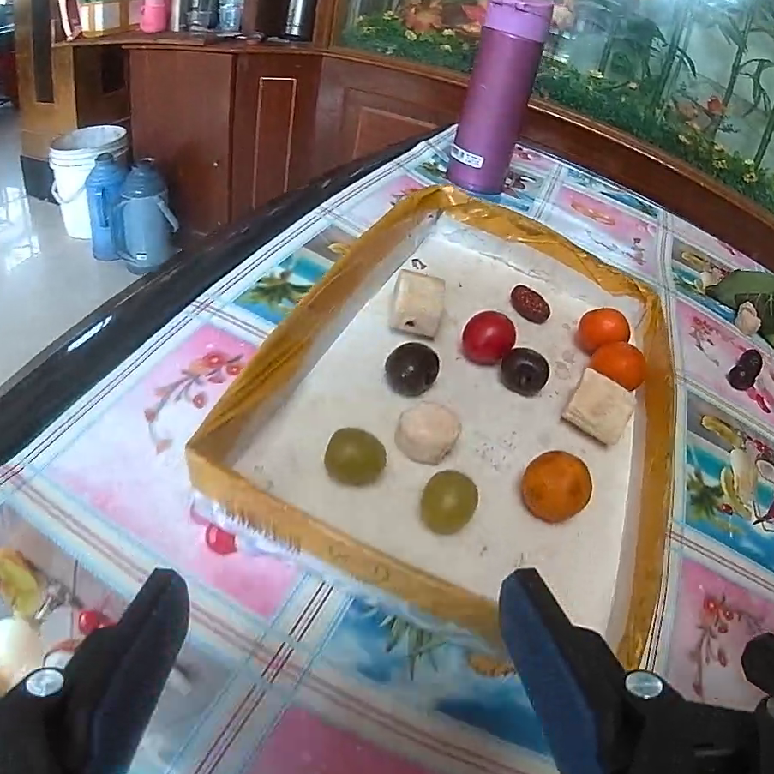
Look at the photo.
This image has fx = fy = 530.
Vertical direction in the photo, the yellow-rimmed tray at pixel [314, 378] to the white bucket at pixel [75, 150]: up.
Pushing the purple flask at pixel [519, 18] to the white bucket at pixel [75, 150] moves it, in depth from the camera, farther
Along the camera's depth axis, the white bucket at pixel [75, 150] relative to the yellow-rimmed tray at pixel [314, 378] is farther.
